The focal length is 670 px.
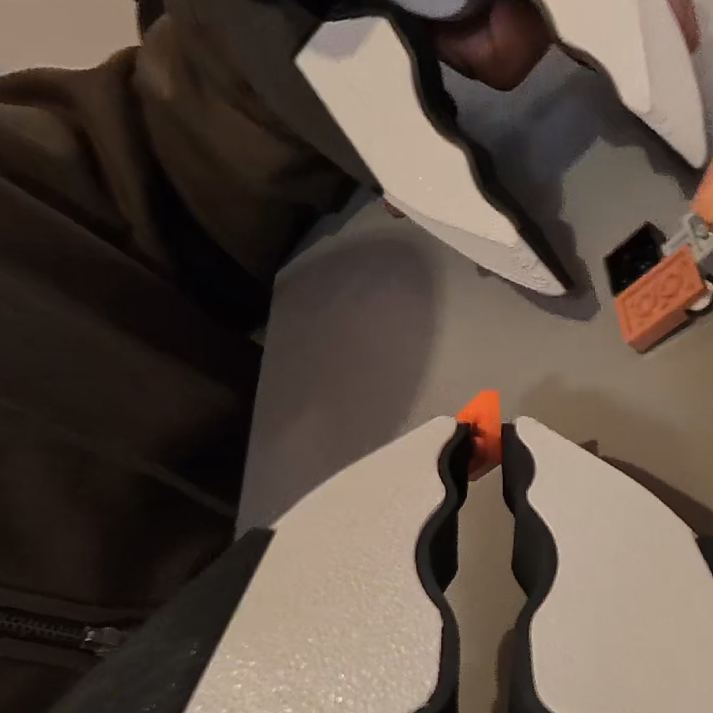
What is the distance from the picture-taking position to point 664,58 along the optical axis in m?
0.154

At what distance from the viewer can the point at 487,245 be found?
183 mm

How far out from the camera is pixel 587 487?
0.323 feet

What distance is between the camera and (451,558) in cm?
10.3

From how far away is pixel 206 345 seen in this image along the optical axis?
0.382m

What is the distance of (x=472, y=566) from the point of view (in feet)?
0.609

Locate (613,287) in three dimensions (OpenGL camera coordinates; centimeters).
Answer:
(7.4, 1.9, -18.5)

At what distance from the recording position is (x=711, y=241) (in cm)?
15.0

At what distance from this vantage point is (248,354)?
1.305 feet

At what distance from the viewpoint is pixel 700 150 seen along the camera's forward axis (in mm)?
157
